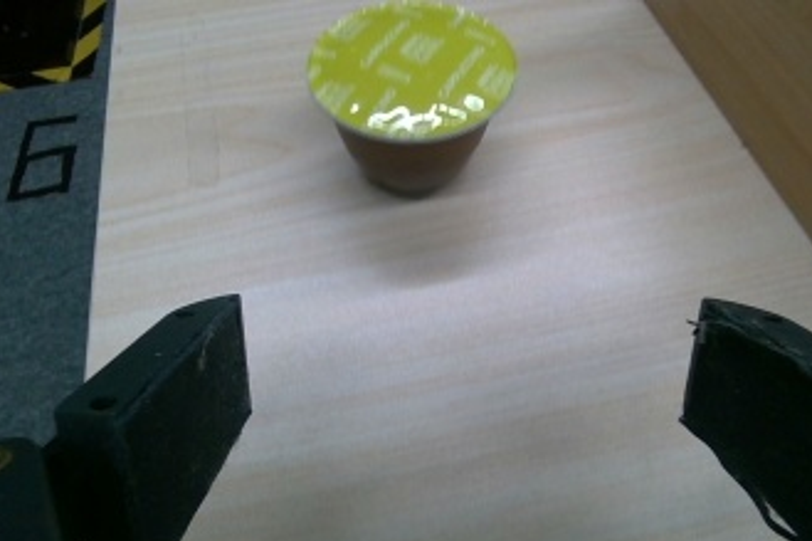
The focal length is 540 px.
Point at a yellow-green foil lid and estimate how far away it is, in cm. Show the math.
Pixel: (413, 62)
Edges: (309, 70), (514, 70)
Size in the image = 514 − 309 = 205 px
Physical size ≈ 5.1 cm
Depth = focal length × physical size / size in the image = 540 × 5.1 / 205 = 13.4 cm
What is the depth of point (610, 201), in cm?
15.6
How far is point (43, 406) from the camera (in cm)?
77.1
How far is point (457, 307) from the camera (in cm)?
14.0
